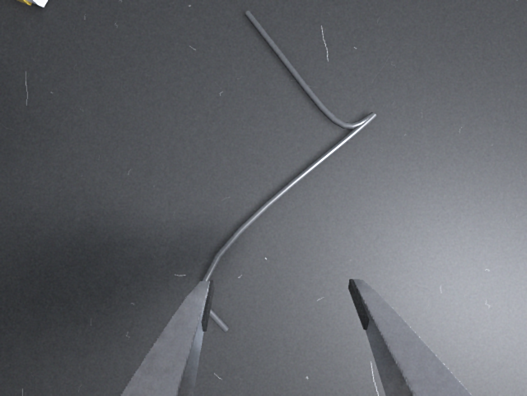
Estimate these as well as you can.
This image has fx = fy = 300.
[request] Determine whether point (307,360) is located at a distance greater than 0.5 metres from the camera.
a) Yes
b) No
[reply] b) No
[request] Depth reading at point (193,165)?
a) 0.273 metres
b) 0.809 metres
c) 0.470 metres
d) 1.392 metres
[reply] a) 0.273 metres
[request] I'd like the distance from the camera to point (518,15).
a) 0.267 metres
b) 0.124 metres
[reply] a) 0.267 metres
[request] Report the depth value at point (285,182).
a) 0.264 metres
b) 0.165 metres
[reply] a) 0.264 metres
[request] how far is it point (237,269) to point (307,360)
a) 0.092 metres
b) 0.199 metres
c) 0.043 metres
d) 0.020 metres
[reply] a) 0.092 metres
